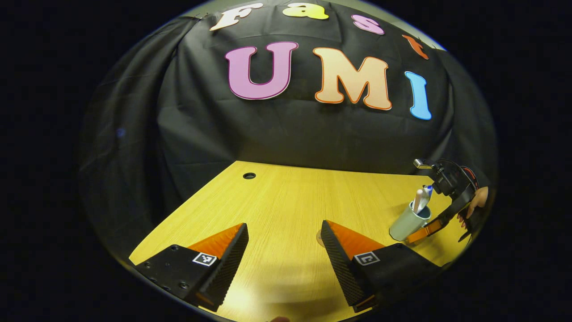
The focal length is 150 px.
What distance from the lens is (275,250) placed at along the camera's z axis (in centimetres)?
27.1

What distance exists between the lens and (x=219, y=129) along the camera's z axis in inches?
23.55

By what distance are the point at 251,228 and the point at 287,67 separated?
2.069 feet

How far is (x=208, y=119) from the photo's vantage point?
0.566 metres

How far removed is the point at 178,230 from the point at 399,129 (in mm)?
962

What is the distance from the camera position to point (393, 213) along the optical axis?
35.8 cm

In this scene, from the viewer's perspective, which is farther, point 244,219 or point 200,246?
point 244,219

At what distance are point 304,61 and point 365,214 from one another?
66.7 centimetres

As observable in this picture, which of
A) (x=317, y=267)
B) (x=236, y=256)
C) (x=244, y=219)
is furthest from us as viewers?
(x=244, y=219)

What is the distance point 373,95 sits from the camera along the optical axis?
459 mm

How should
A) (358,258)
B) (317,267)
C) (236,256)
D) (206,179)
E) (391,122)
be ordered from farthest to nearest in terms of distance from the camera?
(206,179)
(391,122)
(317,267)
(236,256)
(358,258)

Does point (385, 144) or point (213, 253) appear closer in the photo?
point (213, 253)

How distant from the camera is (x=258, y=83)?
0.483 meters

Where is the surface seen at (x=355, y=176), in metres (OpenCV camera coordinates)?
(0.328, 0.070, 0.610)

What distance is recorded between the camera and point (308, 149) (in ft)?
2.033

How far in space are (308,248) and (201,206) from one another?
0.345 metres

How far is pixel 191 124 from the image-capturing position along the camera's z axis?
0.553 meters

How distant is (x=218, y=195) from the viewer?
0.445 meters

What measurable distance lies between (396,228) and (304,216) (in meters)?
0.290

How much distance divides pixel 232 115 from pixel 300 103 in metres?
0.295

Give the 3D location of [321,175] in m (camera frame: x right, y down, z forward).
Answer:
(0.159, 0.061, 0.610)

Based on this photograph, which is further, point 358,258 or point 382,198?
point 382,198

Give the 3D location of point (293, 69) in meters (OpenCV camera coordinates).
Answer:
(0.031, -0.413, 0.447)
